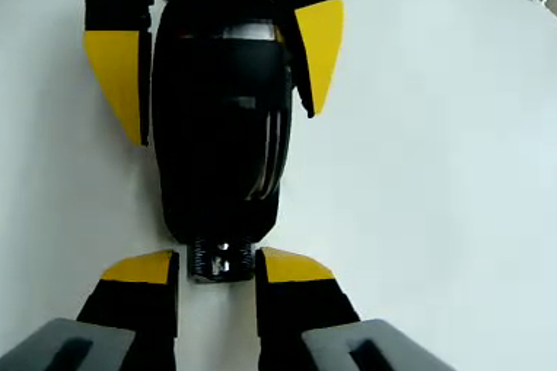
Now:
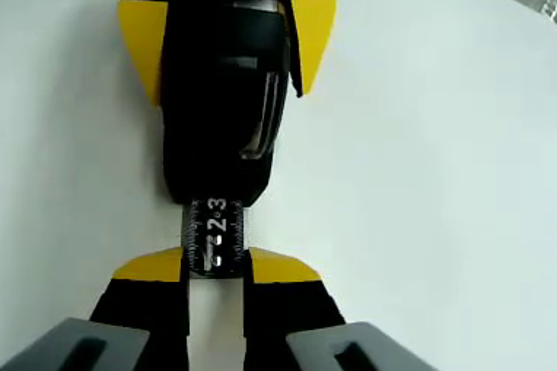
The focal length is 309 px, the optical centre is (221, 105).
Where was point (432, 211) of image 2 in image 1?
[439, 216]
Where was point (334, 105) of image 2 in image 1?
[336, 113]
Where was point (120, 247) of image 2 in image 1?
hidden
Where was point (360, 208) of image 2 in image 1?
[368, 219]
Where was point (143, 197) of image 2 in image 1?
[145, 222]
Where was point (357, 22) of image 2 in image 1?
[354, 23]
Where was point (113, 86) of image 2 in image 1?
[106, 105]
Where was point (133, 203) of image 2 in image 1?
[134, 229]
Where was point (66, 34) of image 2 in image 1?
[55, 50]
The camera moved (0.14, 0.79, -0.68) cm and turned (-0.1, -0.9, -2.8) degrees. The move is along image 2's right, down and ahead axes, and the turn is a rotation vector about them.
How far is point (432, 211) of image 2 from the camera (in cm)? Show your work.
In image 1: (439, 216)
Lens distortion: too large to triangulate
Depth by eye ≈ 13.8 cm
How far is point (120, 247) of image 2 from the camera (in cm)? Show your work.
In image 1: hidden, so can't triangulate
Depth by eye ≈ 12.4 cm
